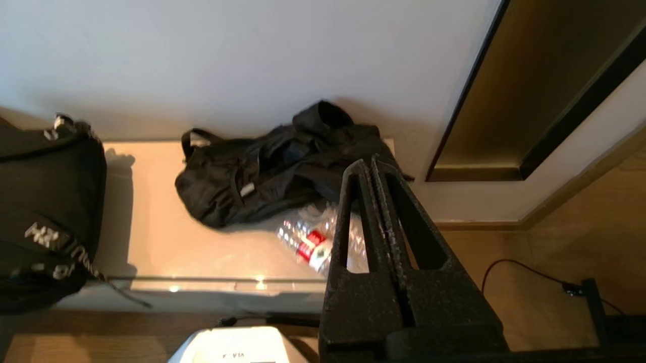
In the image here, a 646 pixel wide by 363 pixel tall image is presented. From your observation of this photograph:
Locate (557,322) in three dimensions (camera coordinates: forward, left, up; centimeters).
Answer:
(124.7, -89.8, -52.5)

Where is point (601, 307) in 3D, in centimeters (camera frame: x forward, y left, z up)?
(120.1, -102.8, -44.9)

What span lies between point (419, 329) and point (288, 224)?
601 millimetres

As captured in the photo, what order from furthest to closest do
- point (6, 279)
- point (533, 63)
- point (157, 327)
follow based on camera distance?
1. point (157, 327)
2. point (533, 63)
3. point (6, 279)

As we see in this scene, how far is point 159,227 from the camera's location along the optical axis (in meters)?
0.72

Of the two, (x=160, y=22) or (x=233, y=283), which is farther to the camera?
(x=233, y=283)

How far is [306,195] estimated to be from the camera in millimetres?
605

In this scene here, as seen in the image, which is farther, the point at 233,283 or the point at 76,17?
the point at 233,283

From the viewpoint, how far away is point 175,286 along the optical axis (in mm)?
667

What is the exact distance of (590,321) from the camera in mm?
1242

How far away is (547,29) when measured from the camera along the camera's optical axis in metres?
0.51

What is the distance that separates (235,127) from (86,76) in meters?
0.31

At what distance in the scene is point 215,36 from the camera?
0.54m

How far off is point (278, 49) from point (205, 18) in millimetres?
126

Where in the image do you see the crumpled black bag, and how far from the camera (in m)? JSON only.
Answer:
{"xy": [272, 166], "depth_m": 0.691}

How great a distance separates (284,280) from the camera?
2.168 feet

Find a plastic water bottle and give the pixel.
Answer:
(313, 242)

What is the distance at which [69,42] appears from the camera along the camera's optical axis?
1.847ft

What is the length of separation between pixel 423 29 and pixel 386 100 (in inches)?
6.85
